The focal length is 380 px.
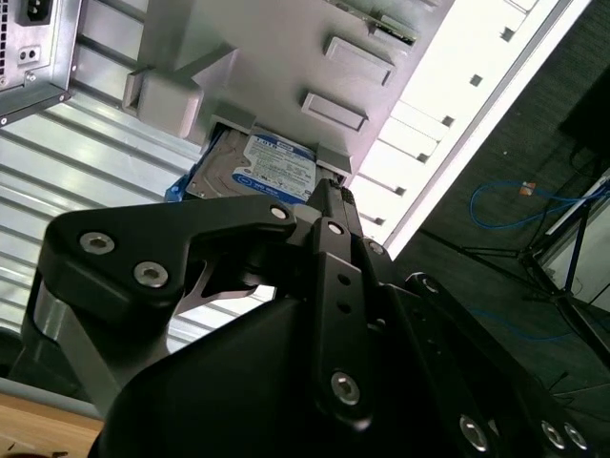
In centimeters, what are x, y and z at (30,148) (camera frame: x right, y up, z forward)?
(-27.2, 7.8, 37.1)

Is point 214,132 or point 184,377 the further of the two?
point 214,132

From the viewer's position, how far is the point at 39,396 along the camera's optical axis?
83.7cm

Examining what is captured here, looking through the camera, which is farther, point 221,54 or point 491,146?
point 491,146

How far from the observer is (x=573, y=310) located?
101.3 cm

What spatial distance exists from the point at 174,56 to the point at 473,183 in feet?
3.806

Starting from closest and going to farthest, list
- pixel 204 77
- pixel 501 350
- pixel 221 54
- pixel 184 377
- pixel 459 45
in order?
1. pixel 184 377
2. pixel 501 350
3. pixel 204 77
4. pixel 221 54
5. pixel 459 45

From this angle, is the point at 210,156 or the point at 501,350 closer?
the point at 501,350

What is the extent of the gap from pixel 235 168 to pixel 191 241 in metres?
0.176

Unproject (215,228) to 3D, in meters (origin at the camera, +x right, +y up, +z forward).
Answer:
(-0.022, 0.000, 0.096)

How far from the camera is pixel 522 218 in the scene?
1.323 metres

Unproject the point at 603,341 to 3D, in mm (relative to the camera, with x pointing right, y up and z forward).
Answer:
(722, -276, 899)

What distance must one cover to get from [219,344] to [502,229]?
4.838 ft

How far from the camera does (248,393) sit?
0.063 m

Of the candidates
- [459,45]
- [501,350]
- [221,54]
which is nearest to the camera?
[501,350]

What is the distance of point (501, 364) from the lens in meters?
0.097

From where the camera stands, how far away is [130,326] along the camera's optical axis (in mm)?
71

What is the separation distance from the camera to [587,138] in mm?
1162

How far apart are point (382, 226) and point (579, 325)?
35.26 inches

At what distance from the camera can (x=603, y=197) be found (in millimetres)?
1103

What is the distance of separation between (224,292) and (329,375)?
51mm

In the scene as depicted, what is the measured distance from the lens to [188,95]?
196 mm

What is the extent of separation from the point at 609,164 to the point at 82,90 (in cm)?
146.4
